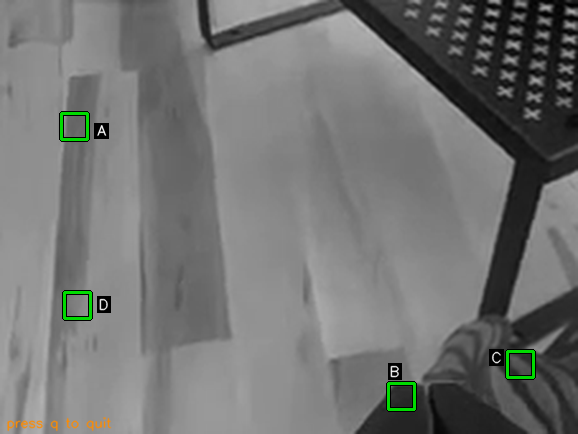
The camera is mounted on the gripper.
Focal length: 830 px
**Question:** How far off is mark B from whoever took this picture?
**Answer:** 10.0 centimetres

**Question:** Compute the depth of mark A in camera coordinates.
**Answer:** 53.1 centimetres

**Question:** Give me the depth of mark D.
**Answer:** 42.9 centimetres

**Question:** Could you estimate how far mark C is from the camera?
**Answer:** 29.2 centimetres

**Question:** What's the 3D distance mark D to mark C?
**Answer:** 23.4 centimetres

